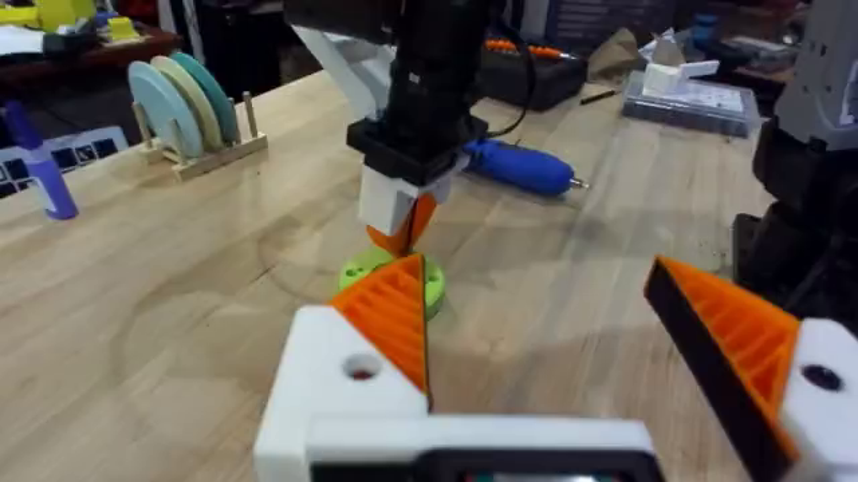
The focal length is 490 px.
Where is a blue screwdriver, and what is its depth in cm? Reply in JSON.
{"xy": [526, 168], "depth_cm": 55.6}
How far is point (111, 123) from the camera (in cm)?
141.4
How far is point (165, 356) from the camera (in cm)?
35.6
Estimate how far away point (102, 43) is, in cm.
130.6
